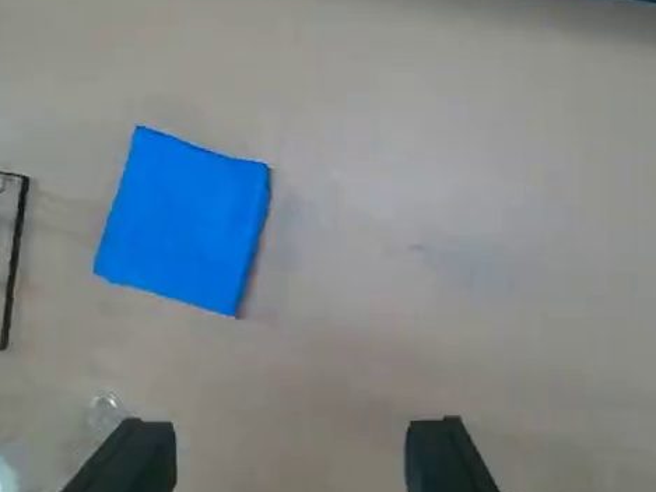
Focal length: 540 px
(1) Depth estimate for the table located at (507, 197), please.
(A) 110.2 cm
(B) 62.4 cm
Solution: B
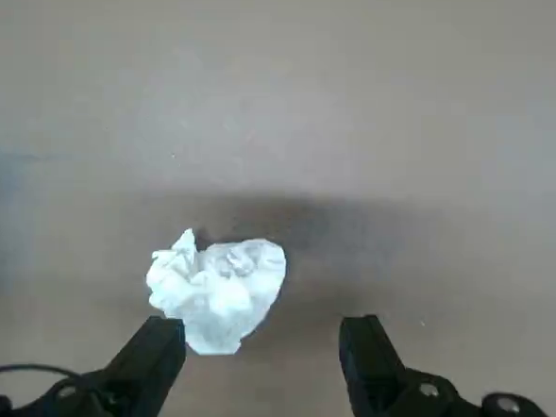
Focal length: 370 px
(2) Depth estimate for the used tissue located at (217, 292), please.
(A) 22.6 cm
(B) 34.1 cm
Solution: A
